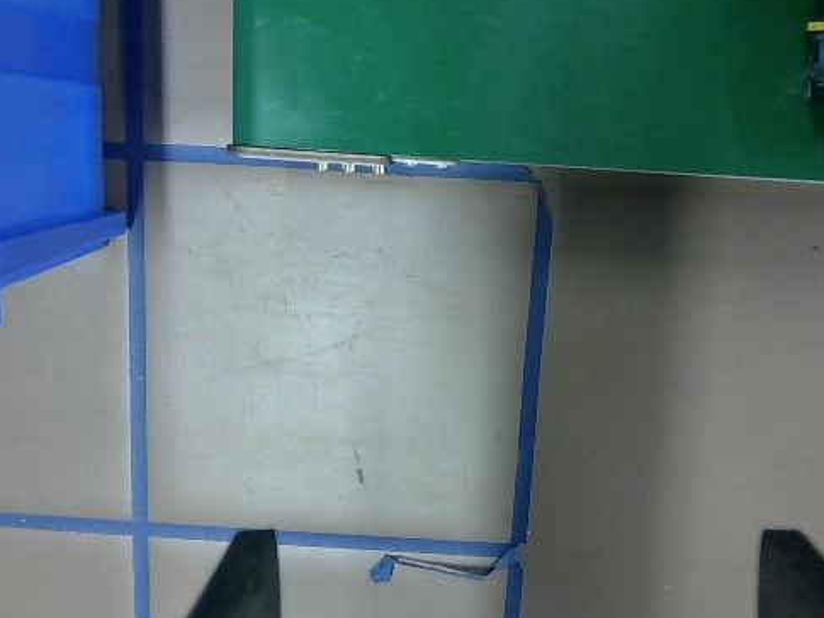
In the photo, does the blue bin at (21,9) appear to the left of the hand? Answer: Yes
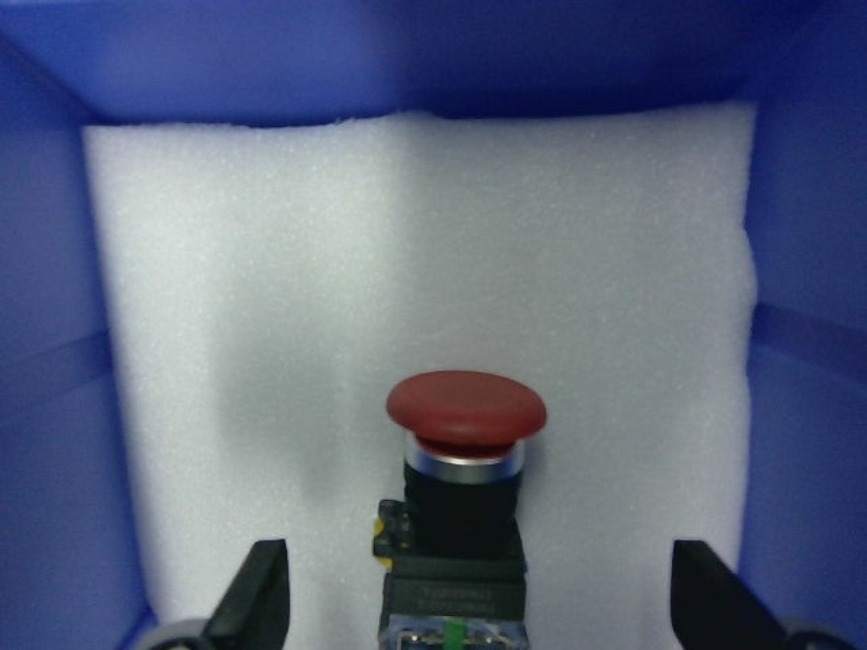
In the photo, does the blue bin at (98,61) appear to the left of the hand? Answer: Yes
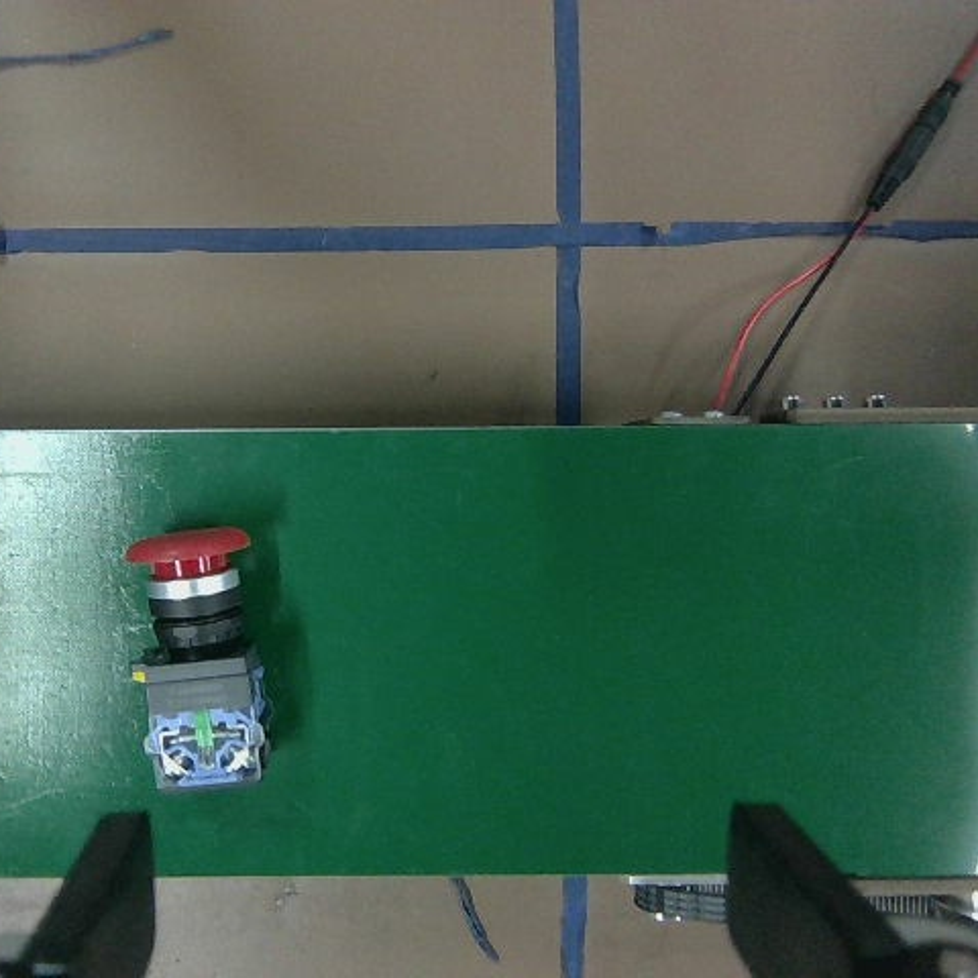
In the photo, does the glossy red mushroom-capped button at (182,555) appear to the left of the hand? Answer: Yes
